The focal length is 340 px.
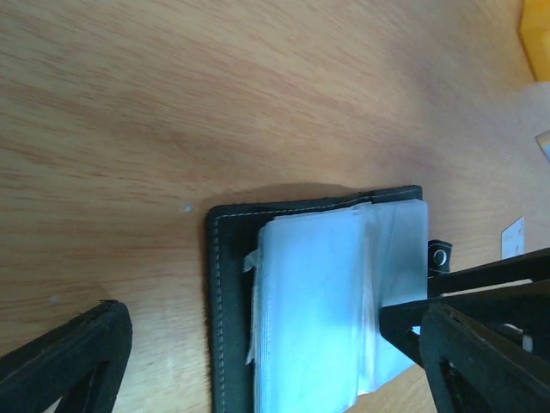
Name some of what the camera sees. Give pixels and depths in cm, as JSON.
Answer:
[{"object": "holder", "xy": [225, 284], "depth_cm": 11.8}, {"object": "whitish card", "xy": [513, 236], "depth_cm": 37.3}]

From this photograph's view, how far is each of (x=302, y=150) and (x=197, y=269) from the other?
0.067 meters

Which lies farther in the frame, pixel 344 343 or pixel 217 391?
pixel 344 343

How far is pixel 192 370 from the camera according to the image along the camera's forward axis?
11.5 centimetres

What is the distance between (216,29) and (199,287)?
0.291 feet

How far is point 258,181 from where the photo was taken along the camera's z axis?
0.426 feet

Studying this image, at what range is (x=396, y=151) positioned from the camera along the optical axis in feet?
0.647

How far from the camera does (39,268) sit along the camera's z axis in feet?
0.277

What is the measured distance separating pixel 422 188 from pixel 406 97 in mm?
60

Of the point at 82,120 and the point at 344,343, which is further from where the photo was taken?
the point at 344,343

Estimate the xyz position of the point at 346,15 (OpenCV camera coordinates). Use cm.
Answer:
(3.6, -9.1, 16.2)

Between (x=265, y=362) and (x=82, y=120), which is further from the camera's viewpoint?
(x=265, y=362)

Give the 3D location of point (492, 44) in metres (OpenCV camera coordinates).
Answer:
(0.199, -0.144, 0.300)

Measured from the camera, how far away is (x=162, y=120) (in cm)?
10.4

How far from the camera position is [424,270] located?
0.197 metres

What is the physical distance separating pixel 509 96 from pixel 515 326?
1.018ft

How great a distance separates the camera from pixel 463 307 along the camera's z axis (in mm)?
135

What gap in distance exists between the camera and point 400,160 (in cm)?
20.1
